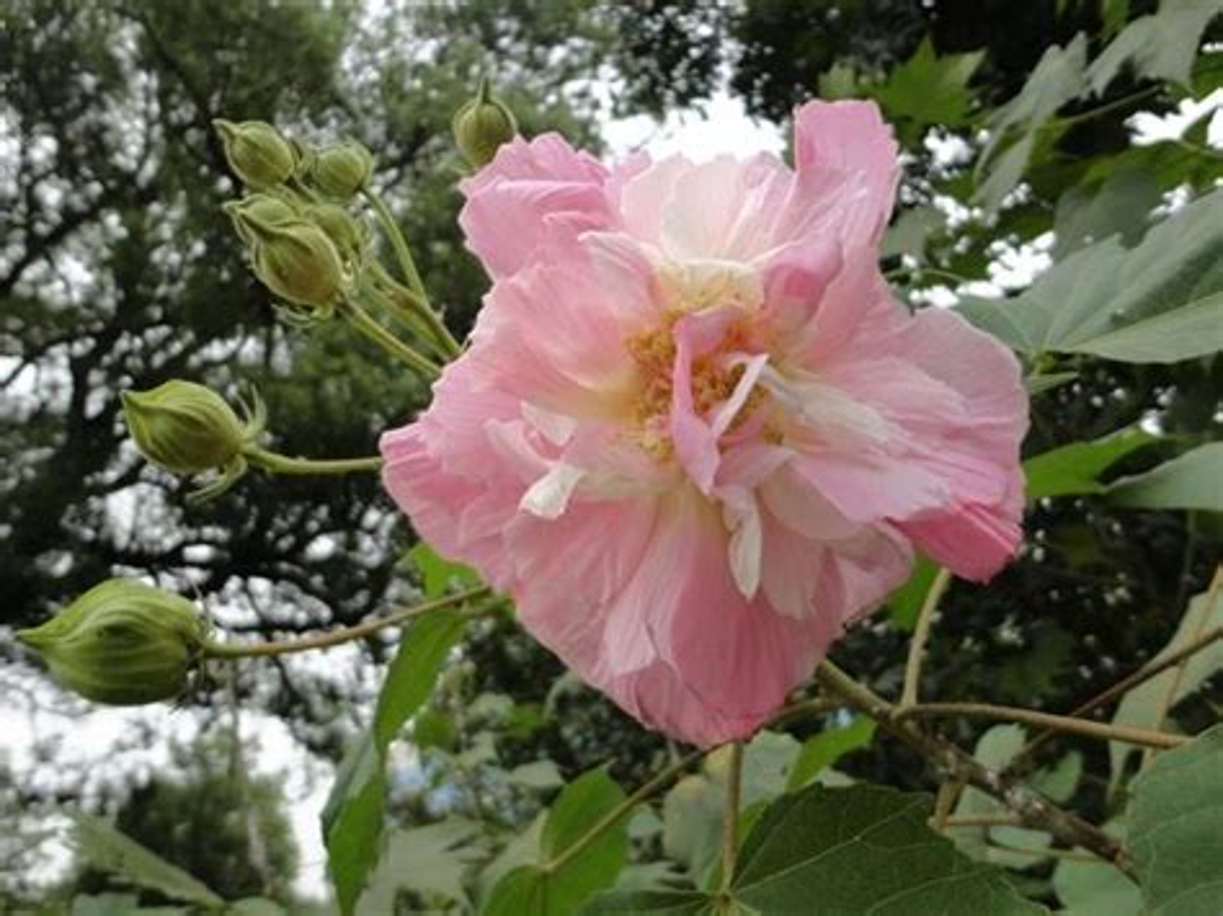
[request] Would you say the pink hibiscus flower @ (708, 419) is wider than 5 centimetres?
[reply] yep
[request] Please estimate the real-world length of the green seed pod @ (122, 643), taking its longest visible dimension. Measure in centimetres.
[reply] 3.4 centimetres
[request] Does the green seed pod @ (122, 643) fit in 1 centimetre of space side to side?
[reply] nope
[request] The green leaf @ (1028, 122) or the green seed pod @ (122, 643), farther from camera?
[reply] the green leaf
